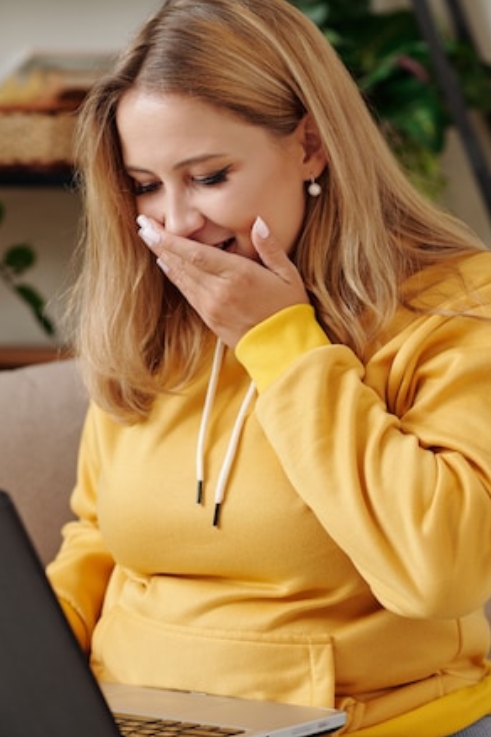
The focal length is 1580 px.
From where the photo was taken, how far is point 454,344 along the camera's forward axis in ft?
4.71

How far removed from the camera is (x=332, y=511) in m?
1.35

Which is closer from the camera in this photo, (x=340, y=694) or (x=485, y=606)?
(x=340, y=694)

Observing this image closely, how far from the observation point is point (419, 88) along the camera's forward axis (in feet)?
9.31

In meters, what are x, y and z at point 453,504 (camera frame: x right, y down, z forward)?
(0.17, 0.11, 1.32)

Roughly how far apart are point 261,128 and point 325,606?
46 centimetres

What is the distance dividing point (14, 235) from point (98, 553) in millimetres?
1651

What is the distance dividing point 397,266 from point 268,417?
0.77ft

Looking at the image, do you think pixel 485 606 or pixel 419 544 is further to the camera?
pixel 485 606

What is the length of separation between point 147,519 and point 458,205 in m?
1.69

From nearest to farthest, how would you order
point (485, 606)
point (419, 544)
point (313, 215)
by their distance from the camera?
point (419, 544) < point (313, 215) < point (485, 606)

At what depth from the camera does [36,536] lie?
6.30 ft

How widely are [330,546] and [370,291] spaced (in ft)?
0.83

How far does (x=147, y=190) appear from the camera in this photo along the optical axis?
1.59 m

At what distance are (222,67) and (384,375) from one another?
330mm

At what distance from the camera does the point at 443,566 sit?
1304 millimetres

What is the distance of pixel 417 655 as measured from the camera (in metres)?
1.45

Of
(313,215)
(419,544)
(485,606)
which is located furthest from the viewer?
(485,606)

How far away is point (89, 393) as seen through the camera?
168 centimetres

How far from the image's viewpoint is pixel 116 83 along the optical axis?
1589 mm

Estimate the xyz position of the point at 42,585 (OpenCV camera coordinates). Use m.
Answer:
(-0.14, 0.15, 1.10)

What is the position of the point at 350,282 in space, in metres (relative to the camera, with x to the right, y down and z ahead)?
(0.10, -0.08, 1.50)

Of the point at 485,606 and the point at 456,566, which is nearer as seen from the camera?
the point at 456,566
